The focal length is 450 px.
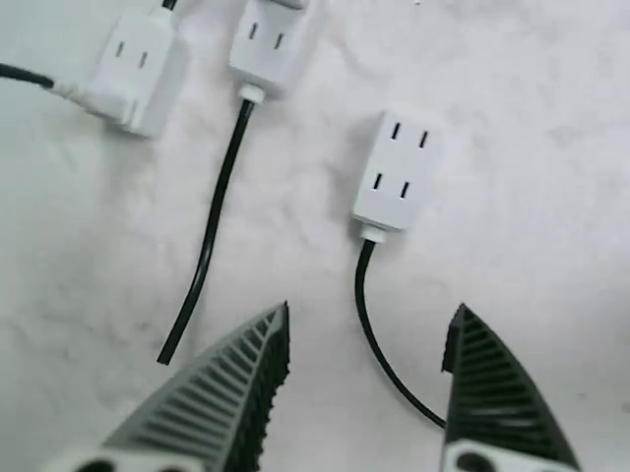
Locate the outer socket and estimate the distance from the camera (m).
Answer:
(139, 69), 0.189 m

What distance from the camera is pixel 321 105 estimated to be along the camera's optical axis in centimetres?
18.8

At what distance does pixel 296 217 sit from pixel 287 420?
0.316 feet

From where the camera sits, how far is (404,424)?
0.206 meters

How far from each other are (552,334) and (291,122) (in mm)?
145

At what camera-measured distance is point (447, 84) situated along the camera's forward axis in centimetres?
18.1

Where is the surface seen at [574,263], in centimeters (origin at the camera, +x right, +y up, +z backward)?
(11.3, -1.3, -18.9)

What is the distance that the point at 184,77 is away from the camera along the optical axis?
19.5cm

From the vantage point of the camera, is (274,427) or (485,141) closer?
(485,141)

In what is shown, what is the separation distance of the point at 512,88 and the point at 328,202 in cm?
8.6

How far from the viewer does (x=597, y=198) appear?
0.184 meters

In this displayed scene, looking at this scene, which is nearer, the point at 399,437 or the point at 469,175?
the point at 469,175

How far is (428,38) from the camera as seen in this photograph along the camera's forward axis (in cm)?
17.9

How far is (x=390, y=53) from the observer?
0.181 metres

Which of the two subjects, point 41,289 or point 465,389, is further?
point 41,289

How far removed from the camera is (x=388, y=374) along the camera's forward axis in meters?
0.199

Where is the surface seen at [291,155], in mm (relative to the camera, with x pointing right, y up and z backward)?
(-6, 32, -193)

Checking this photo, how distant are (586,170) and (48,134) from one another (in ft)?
0.766
